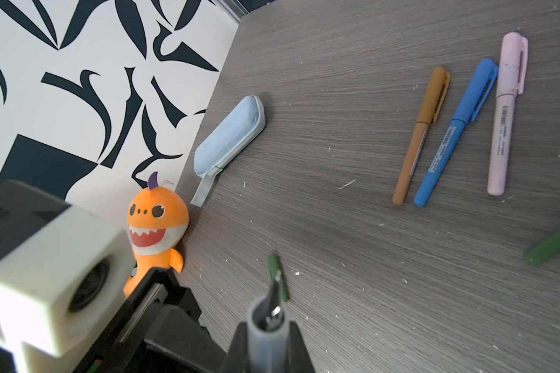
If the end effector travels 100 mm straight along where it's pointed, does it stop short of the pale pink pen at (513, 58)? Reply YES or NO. YES
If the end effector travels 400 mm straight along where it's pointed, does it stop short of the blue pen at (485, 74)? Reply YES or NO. NO
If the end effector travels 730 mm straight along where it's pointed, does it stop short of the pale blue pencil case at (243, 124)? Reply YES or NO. NO
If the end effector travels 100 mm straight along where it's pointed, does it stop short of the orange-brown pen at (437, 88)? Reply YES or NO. YES
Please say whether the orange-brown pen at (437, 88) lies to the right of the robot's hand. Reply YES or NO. YES
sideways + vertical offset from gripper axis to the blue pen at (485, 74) The in-plane displacement from the gripper axis to the blue pen at (485, 74) amounts to 0.19 m right and 0.07 m up.
